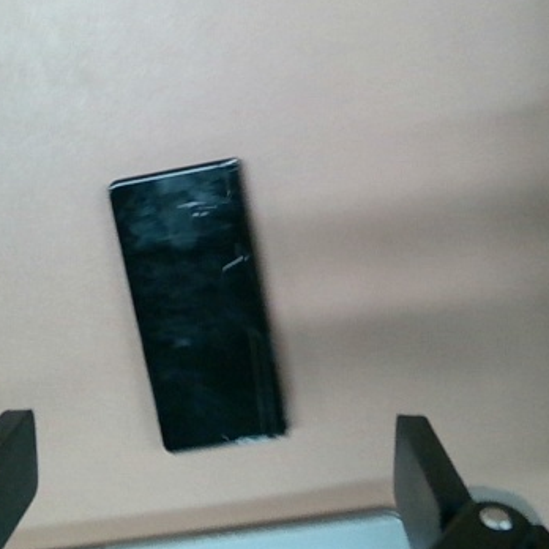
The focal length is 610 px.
- The long slim black phone at [182, 220]: how long?
- 0.159 m.
- How far should the jaws open to grab the long slim black phone at [182, 220]?
- 0.072 m.
